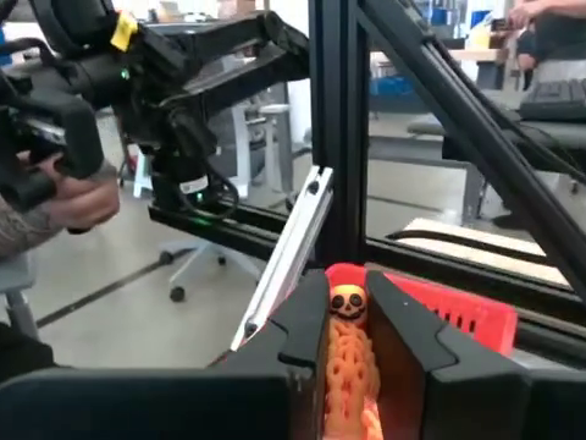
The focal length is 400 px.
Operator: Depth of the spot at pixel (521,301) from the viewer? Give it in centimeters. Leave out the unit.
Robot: 27.8
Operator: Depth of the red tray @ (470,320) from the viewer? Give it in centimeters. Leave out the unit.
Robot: 21.3
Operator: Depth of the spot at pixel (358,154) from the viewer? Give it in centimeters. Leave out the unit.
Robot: 29.0
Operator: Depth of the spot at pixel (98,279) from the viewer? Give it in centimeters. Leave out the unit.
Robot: 196.0
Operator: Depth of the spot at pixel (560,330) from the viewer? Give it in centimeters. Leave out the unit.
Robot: 23.8
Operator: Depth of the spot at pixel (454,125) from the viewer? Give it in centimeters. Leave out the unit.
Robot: 23.4
